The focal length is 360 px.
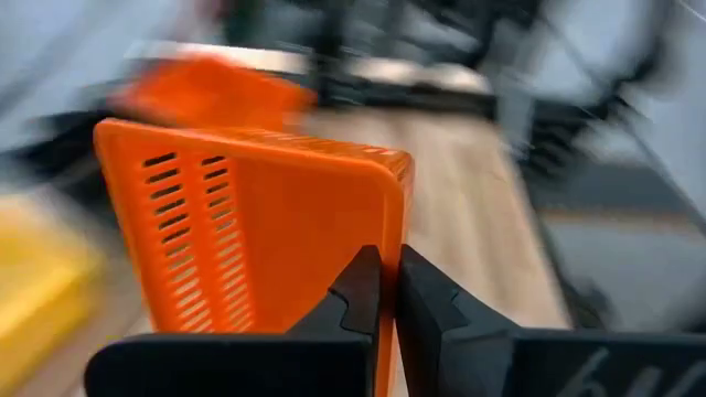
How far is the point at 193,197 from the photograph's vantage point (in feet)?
0.477

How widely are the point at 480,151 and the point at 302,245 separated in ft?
2.020

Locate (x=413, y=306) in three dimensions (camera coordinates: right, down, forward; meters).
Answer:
(0.012, 0.021, 0.072)

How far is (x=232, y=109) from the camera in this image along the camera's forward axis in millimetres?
440

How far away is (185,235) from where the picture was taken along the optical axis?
0.145 metres

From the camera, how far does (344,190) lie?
154 mm

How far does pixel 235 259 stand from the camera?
0.551 ft

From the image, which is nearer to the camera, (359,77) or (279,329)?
(279,329)

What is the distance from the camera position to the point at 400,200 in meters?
0.087

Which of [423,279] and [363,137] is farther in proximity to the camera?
[363,137]

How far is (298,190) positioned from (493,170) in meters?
0.592

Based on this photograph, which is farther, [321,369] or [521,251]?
[521,251]

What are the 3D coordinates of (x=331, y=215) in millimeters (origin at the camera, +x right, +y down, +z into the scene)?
(-11, 6, 159)

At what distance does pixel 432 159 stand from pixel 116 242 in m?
0.517

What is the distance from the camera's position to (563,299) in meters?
0.515

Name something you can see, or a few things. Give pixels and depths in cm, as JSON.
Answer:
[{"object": "orange basket", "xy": [388, 225], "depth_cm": 8.9}, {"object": "slotted wall", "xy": [177, 221], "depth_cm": 14.1}]

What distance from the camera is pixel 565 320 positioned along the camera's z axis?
1.619 ft

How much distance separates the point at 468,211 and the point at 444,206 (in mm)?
41
